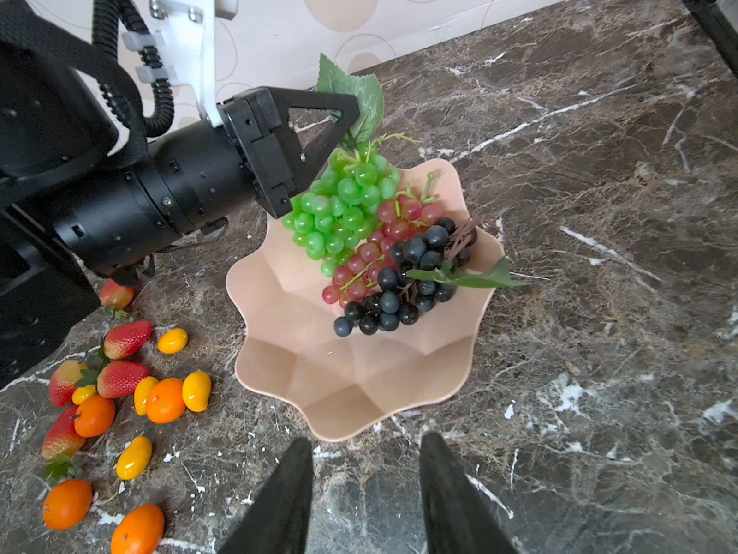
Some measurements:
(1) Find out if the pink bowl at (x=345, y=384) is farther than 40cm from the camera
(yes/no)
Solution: no
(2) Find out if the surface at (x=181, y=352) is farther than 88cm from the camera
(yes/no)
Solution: no
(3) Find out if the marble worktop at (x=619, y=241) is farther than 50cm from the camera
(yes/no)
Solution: no
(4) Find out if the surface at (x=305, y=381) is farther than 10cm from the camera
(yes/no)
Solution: yes
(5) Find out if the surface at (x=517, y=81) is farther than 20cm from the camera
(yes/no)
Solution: yes
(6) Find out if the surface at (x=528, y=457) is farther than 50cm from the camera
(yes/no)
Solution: no
